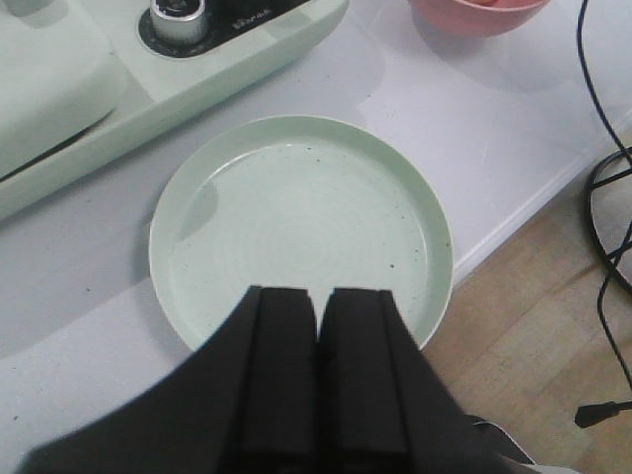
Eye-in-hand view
distance camera to the surface at (519, 294)	1.286 metres
the surface at (505, 321) depth (from camera)	1.255 metres
further back: the surface at (495, 101) or the surface at (100, 465)	the surface at (495, 101)
the surface at (380, 214) observed depth	0.370 metres
estimated depth of the surface at (308, 201)	0.368 metres
the surface at (514, 205) z-depth	0.394 metres
